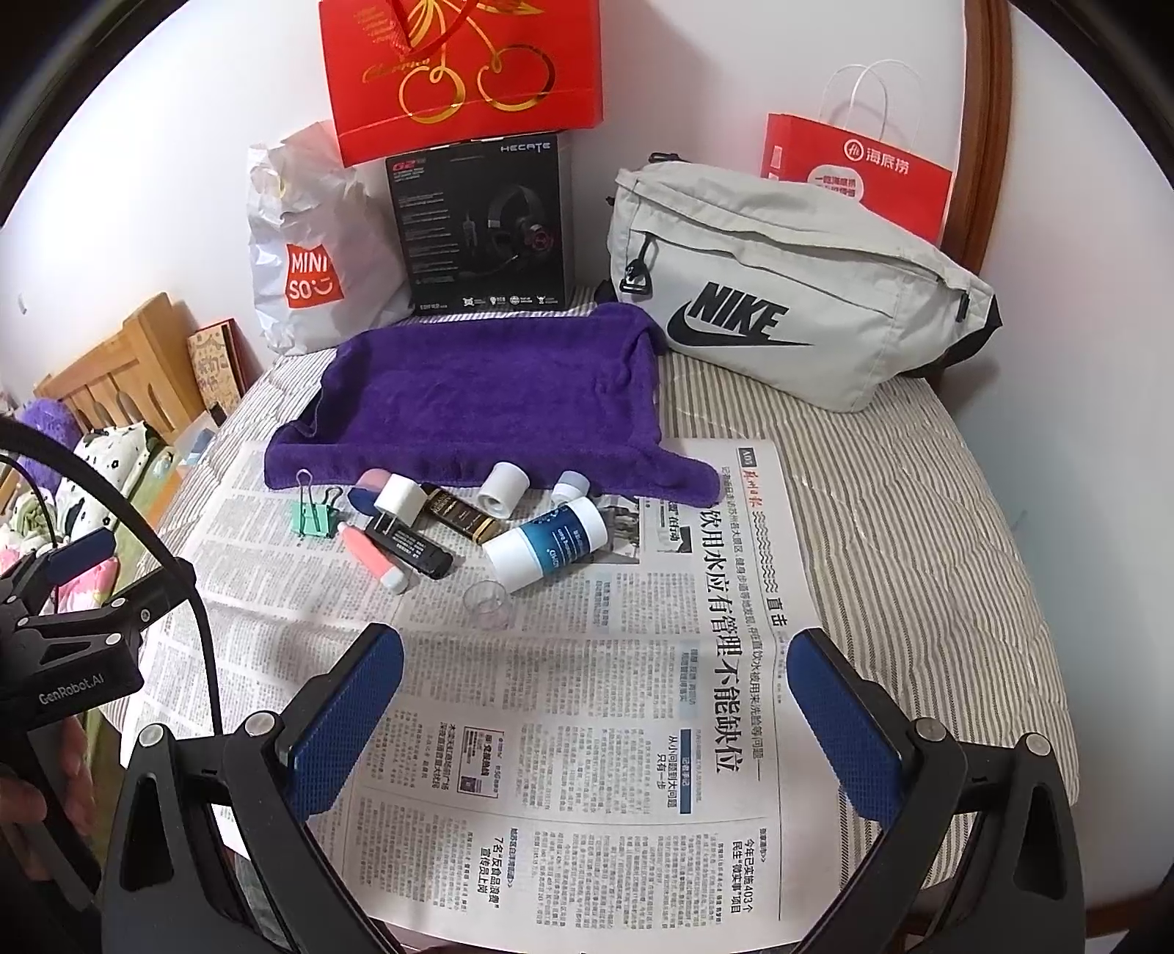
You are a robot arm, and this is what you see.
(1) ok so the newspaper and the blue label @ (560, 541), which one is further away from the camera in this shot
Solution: The blue label.
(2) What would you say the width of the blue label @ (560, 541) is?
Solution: Around 0.033 m.
